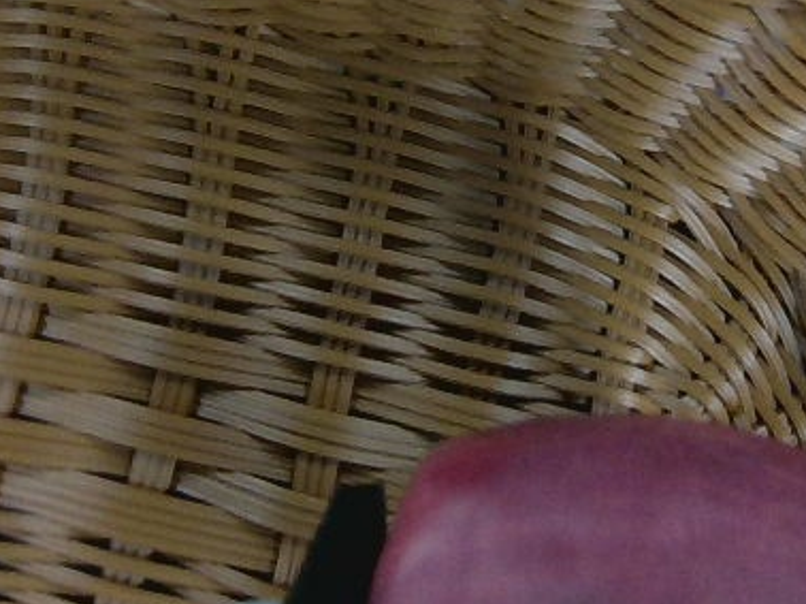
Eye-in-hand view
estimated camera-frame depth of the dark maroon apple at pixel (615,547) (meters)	0.13
